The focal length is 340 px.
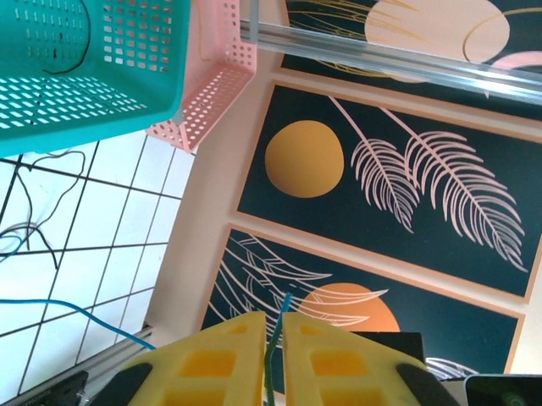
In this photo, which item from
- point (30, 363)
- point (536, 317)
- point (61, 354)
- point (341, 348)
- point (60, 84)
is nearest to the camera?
point (341, 348)

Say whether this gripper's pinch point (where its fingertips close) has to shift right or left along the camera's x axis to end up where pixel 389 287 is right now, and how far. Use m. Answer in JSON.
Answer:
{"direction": "right", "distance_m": 0.251}

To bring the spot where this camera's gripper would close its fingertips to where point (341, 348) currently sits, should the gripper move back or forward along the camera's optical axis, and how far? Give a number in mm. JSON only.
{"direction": "back", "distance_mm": 22}

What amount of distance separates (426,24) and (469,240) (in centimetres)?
42.5

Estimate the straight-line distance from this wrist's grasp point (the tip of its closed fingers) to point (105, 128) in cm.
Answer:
27.9

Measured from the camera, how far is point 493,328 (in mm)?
653

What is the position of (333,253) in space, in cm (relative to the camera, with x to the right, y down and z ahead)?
(13.9, 10.5, 72.7)

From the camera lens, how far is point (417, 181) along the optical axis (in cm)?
70.7

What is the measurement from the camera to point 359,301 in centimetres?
70.9

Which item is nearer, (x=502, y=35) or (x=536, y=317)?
(x=502, y=35)

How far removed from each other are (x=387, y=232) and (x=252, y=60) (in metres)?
0.453

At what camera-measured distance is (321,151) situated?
75.1cm

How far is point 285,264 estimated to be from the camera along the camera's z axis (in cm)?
74.4

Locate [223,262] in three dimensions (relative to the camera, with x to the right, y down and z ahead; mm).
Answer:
(-106, 132, 768)

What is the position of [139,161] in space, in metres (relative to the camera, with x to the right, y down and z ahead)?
(-0.212, -0.071, 0.545)

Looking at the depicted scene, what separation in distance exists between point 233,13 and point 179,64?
0.305m

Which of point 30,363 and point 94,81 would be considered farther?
point 30,363

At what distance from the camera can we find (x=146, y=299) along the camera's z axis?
0.702 m

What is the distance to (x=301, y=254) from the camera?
74.0 centimetres

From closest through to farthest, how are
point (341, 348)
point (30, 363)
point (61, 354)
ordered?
point (341, 348) → point (30, 363) → point (61, 354)

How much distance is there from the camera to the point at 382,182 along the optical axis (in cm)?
72.0

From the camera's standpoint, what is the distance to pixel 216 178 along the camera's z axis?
78.7 cm

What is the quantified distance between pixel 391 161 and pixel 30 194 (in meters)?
0.641

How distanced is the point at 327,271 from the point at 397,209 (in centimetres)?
20.0

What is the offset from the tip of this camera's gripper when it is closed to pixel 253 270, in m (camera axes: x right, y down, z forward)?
(-0.037, 0.113, 0.661)

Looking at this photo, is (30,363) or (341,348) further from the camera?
(30,363)

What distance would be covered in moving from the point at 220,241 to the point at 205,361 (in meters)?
0.709
